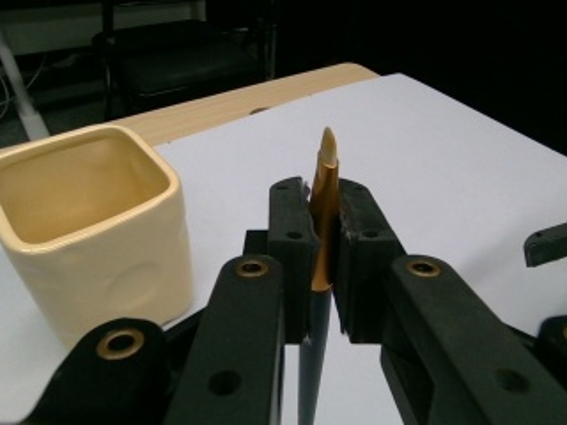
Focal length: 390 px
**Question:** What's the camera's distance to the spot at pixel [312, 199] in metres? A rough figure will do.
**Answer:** about 0.10 meters

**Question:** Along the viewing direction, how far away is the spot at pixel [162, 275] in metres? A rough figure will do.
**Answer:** about 0.22 meters

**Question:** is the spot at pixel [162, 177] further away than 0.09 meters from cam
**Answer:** yep

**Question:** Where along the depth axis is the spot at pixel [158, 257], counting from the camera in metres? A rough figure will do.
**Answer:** about 0.21 meters

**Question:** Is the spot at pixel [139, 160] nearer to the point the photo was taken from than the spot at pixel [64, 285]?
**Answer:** nope

